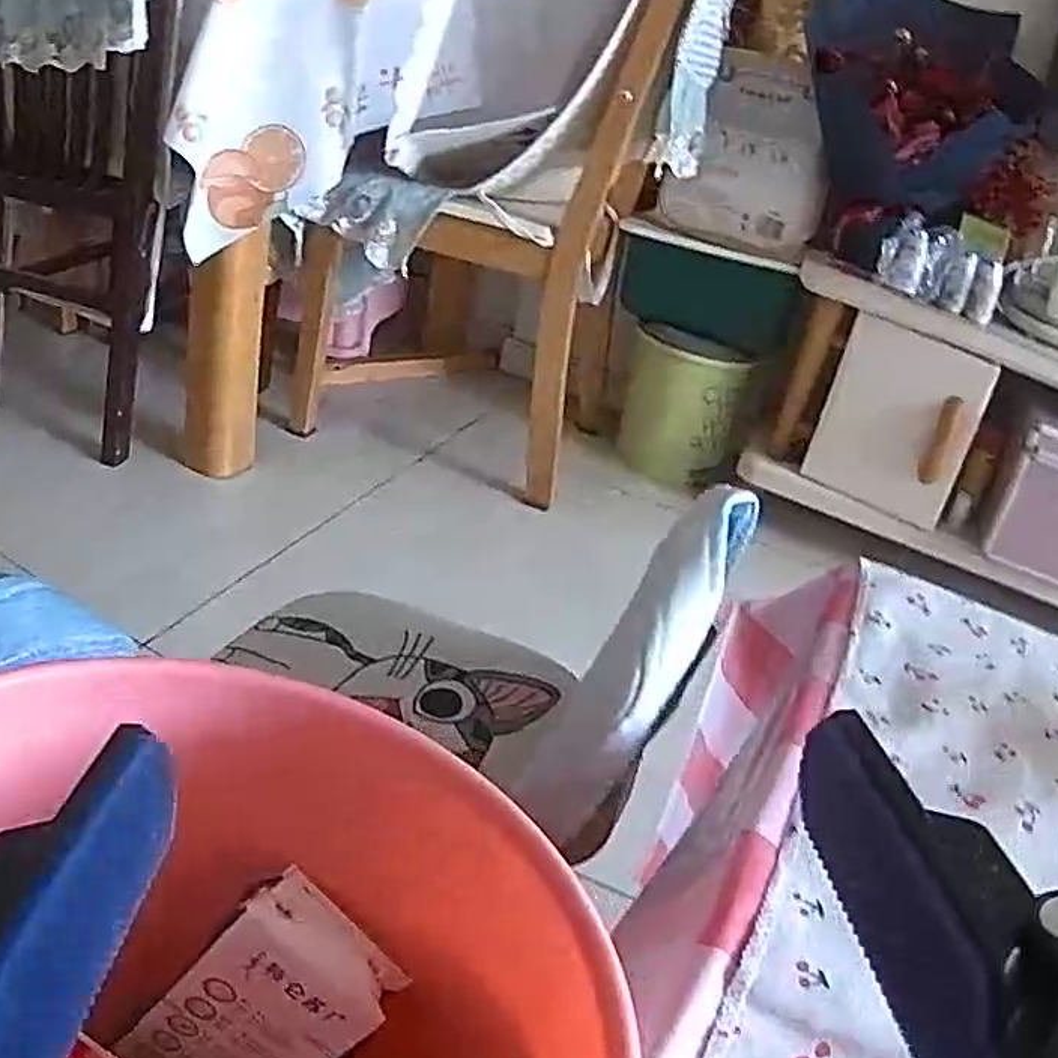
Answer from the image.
Does the green bin near (689, 400) appear somewhere other than left of the photo's centre? Return JSON.
=> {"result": "yes"}
For a person standing where the camera is and facing the same way, which hand, right or left, is nearer to the pink bin near (200, 798)? Return JSON.
=> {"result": "left"}
If the left and right halves of the photo were swapped, would the green bin near (689, 400) end up in the right half? Return JSON.
=> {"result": "no"}
To fix the centring error on the white carton near (275, 994), should the camera be rotated left or right? Return JSON.
=> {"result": "left"}
